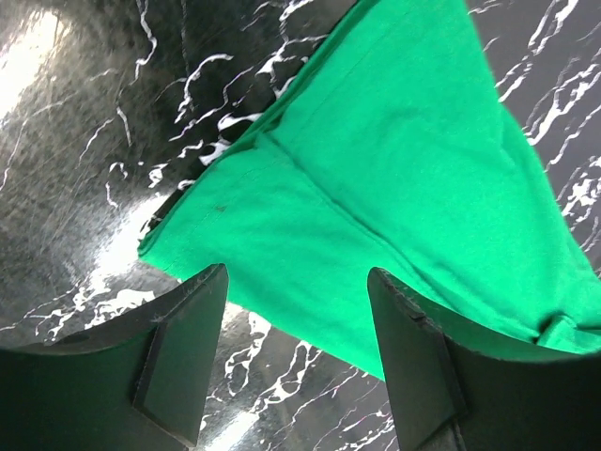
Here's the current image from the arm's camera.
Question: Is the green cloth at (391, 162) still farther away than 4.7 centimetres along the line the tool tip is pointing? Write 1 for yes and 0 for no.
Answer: 1

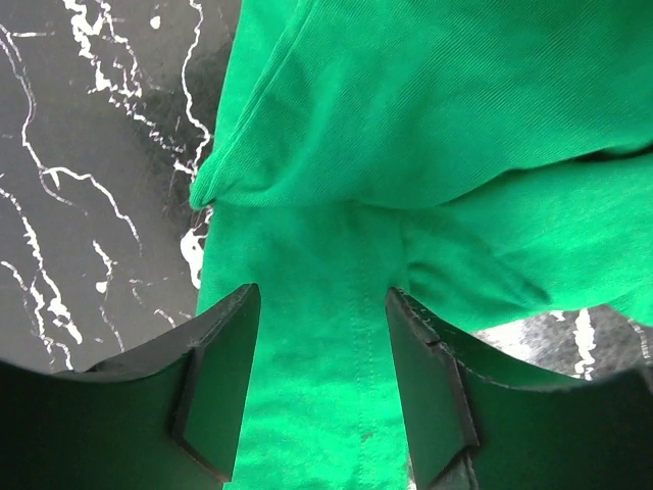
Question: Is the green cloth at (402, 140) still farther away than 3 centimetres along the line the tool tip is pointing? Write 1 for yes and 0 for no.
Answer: 0

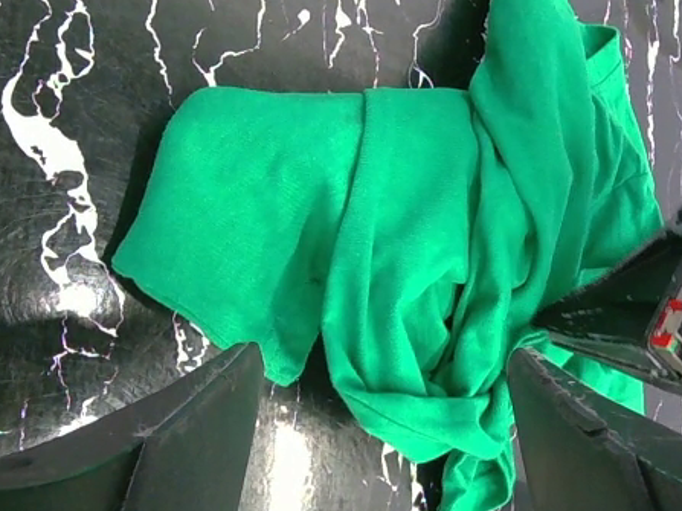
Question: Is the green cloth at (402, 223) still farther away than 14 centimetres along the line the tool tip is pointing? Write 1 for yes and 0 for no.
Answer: 0

